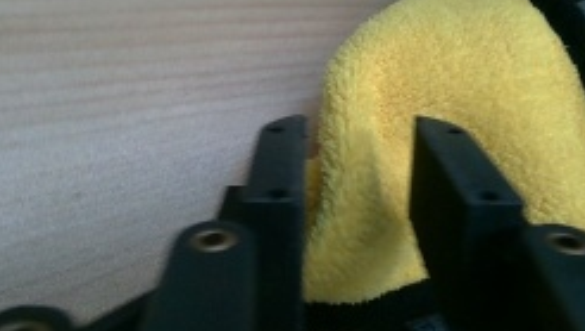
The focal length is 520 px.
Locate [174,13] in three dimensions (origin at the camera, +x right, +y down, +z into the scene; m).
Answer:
(-0.034, -0.045, 0.149)

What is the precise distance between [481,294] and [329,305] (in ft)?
0.135

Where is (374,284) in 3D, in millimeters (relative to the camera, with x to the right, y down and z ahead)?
(18, 27, 117)

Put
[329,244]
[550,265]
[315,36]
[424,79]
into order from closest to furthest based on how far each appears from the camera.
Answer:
1. [550,265]
2. [329,244]
3. [424,79]
4. [315,36]

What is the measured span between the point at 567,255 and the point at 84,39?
0.118m

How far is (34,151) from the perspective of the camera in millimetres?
113

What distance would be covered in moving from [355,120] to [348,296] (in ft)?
0.128

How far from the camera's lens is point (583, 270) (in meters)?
0.062

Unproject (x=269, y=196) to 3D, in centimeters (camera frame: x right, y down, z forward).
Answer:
(-0.3, 0.4, 7.7)

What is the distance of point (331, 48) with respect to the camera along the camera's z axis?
176 millimetres

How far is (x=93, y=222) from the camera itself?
4.43 inches

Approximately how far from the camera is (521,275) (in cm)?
6.8

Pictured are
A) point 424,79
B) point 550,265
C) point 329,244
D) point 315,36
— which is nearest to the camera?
point 550,265

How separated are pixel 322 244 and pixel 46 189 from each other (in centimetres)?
5.9

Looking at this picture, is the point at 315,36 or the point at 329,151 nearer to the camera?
the point at 329,151

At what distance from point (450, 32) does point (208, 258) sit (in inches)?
3.98

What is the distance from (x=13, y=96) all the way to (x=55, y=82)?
10mm

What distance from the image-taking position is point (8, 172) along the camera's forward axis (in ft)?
0.357

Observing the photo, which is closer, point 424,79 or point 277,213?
point 277,213

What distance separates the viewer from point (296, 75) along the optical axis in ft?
0.532

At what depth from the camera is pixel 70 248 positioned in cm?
10.8

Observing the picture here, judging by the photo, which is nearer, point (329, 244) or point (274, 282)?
point (274, 282)

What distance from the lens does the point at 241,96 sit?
148 millimetres
